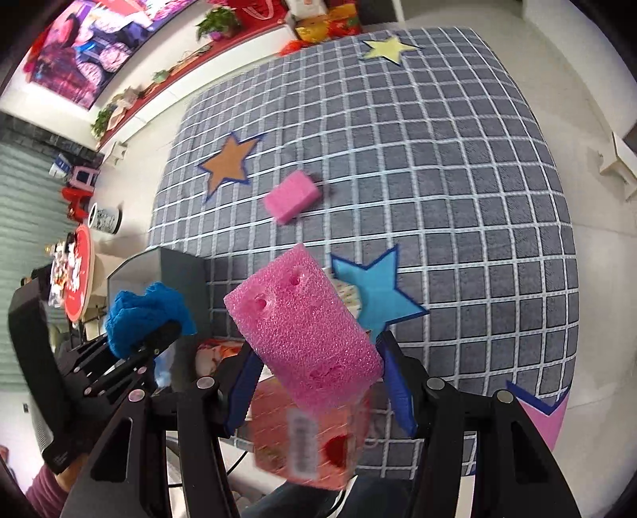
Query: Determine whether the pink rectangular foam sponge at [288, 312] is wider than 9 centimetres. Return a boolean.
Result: False
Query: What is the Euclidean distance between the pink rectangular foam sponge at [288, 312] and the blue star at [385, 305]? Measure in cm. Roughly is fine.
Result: Around 20 centimetres.
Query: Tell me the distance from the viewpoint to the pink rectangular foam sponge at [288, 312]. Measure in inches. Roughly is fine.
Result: It's about 4 inches away.
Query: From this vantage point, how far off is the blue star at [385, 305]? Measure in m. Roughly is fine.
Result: Depth: 0.28 metres.
